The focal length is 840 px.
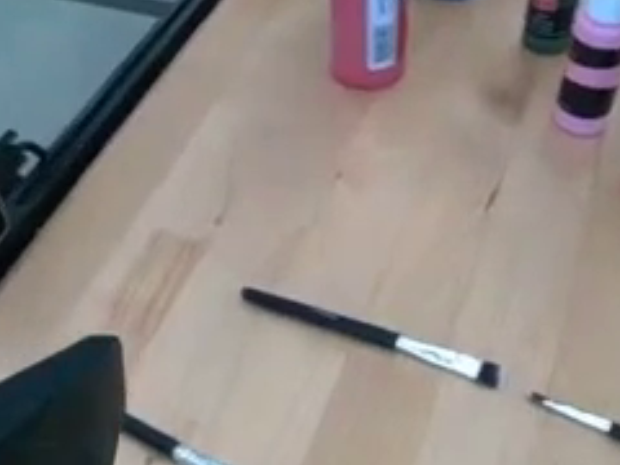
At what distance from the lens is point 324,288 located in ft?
1.429

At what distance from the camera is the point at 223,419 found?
0.386 m

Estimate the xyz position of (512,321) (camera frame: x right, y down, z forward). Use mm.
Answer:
(101, 44, 417)

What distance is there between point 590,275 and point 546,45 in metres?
0.191

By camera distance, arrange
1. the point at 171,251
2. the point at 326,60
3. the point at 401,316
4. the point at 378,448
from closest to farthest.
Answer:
the point at 378,448 → the point at 401,316 → the point at 171,251 → the point at 326,60

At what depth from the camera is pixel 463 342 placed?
409mm

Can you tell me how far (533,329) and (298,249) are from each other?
130 mm

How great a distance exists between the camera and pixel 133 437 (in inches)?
14.97

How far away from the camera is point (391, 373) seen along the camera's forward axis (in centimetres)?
39.9

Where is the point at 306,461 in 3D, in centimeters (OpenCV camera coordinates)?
(-0.2, 10.1, 37.1)

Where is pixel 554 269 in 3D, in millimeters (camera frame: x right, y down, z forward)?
(128, 20, 439)

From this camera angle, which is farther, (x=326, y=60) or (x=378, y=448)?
(x=326, y=60)

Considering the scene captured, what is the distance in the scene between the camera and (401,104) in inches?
20.96

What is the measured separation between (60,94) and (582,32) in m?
1.569

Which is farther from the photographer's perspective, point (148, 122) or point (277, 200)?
point (148, 122)

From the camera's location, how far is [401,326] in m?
0.418

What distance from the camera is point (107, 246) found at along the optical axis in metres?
0.459

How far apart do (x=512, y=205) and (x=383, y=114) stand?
0.348 ft

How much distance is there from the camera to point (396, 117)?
1.721 feet

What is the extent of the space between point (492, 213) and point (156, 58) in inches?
10.00

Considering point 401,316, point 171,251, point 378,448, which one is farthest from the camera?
point 171,251

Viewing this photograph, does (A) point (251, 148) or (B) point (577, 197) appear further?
(A) point (251, 148)

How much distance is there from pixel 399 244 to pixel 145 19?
1.718 m
